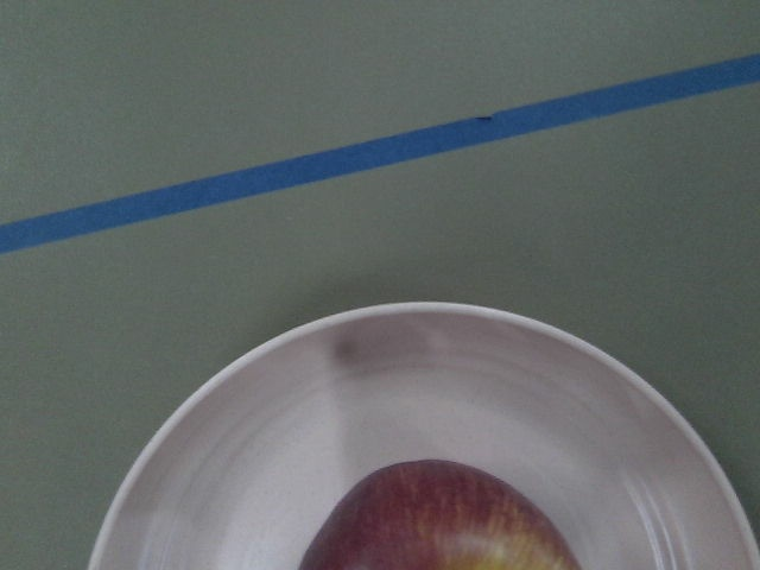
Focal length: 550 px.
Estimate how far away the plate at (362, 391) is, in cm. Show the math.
Physical size ≈ 16.2 cm
Edge pixels: (154, 436), (697, 436)
Size in pixels = 697 − 154 = 543 px
Distance = focal length × physical size ÷ size in pixels = 550 × 16.2 ÷ 543 = 16.4 cm
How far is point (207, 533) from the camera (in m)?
0.18
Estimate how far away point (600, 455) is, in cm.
17.7
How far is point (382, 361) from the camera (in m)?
0.17
